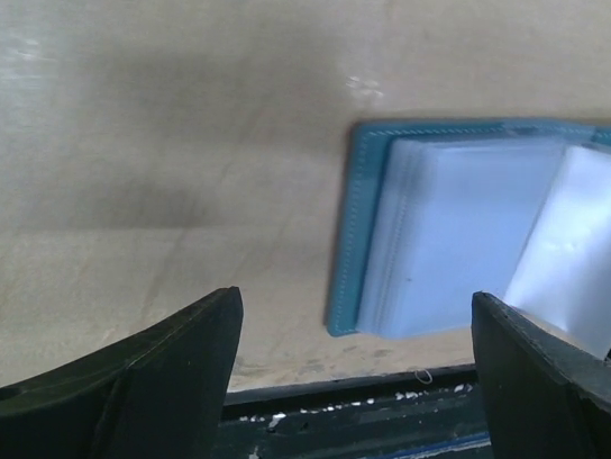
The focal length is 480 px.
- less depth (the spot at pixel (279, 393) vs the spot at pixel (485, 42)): The spot at pixel (485, 42)
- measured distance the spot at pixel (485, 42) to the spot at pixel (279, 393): 18.5 centimetres
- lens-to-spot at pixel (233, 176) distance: 16.3 centimetres
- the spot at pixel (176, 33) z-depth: 13.3 centimetres
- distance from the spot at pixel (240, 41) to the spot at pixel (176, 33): 1.7 centimetres
